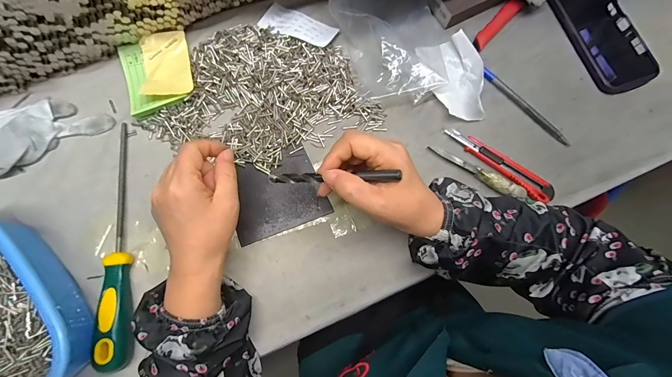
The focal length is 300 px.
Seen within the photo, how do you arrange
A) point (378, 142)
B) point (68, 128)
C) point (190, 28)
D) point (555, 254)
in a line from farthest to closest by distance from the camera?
point (190, 28)
point (68, 128)
point (555, 254)
point (378, 142)

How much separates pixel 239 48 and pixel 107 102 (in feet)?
0.544

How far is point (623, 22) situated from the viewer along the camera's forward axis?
404mm

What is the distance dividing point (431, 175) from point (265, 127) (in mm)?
202

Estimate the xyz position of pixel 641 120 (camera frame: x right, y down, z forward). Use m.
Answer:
(0.381, -0.085, 0.379)

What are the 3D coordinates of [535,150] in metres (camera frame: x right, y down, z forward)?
(0.240, -0.045, 0.365)

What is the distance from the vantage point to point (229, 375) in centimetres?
26.5

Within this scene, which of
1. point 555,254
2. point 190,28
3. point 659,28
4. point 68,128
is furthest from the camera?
point 659,28

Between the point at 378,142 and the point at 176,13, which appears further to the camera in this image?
the point at 176,13

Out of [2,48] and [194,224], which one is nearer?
[194,224]

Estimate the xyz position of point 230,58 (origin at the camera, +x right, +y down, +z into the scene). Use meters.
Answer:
(-0.125, -0.154, 0.360)

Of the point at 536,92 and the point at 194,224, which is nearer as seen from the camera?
the point at 194,224

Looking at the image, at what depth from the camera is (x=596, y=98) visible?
14.90 inches

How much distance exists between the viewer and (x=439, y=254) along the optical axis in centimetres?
27.2

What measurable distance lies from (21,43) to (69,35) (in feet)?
0.140

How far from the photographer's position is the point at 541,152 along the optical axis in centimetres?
36.4

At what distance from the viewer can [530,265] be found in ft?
0.936

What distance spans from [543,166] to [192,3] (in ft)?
1.490

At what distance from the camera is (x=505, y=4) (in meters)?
0.396

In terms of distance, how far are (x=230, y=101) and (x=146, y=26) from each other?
0.123m

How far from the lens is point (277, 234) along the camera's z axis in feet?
1.089

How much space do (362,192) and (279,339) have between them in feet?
0.590

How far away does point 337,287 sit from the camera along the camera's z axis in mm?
322
